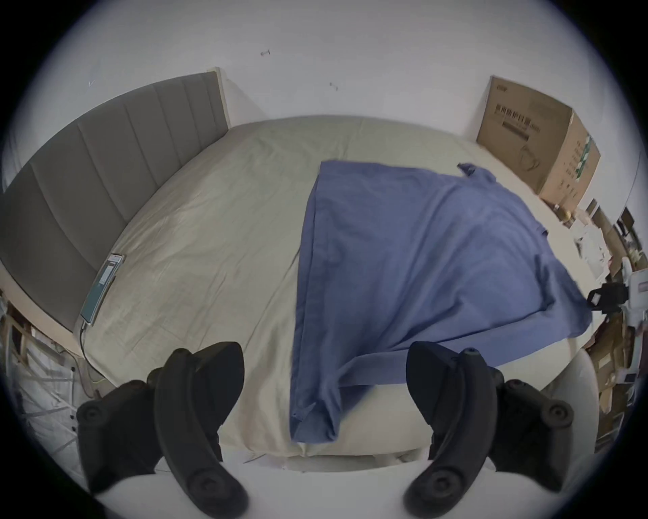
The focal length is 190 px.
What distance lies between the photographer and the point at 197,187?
15.06 inches

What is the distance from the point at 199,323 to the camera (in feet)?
0.606

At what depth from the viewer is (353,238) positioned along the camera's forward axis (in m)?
0.261

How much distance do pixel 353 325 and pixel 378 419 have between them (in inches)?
3.86

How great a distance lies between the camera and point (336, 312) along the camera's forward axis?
19.4 cm

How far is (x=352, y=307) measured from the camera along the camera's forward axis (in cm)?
19.8

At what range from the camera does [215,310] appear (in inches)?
7.72

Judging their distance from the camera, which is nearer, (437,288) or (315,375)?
(315,375)

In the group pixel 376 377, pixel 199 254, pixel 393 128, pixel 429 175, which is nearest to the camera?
pixel 376 377

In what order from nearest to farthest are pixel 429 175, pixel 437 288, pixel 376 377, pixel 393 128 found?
pixel 376 377 → pixel 437 288 → pixel 429 175 → pixel 393 128

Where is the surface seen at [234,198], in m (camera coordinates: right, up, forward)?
(-0.174, 0.120, 0.334)

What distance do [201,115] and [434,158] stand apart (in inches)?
35.83

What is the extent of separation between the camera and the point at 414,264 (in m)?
0.235

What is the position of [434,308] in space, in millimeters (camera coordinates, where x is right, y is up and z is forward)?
(127, -55, 193)

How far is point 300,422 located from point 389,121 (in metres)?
1.114

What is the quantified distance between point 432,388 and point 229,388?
9.3 cm

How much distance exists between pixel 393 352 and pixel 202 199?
430mm

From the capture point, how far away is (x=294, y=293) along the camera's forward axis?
0.692 feet

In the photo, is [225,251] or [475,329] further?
[225,251]

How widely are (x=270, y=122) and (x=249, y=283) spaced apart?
0.904 metres

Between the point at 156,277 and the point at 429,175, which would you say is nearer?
the point at 156,277

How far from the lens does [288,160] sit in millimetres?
429

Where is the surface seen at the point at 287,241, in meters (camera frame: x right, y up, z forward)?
(-0.050, 0.026, 0.260)
